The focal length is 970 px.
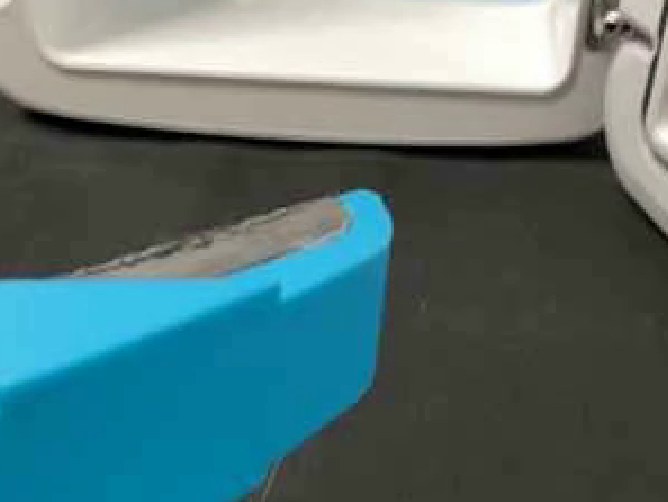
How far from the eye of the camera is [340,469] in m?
0.267

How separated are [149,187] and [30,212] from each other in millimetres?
45

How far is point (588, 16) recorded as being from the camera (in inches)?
14.75

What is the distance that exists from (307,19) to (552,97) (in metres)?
0.120

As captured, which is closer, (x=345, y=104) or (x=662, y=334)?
(x=662, y=334)

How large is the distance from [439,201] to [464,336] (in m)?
0.084

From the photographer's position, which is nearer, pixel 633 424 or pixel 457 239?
pixel 633 424

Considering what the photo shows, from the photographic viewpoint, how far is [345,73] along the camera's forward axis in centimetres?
40.3

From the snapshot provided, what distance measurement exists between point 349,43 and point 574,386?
0.196m

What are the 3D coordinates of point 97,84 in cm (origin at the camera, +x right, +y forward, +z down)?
(-9.6, 41.8, -6.8)

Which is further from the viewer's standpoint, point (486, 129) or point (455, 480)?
point (486, 129)

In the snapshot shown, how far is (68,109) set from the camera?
1.399ft

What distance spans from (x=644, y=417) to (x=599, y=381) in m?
0.019

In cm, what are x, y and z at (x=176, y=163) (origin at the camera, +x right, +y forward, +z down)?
(-6.4, 41.2, -3.6)

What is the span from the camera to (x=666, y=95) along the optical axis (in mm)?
337

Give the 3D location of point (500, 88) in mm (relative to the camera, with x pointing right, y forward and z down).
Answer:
(66, 391, -64)

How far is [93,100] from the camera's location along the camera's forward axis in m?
0.422

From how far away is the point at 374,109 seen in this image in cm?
40.4

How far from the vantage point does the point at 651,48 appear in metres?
0.344

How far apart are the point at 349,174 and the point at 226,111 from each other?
0.060 metres

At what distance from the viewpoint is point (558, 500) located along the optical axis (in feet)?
0.833
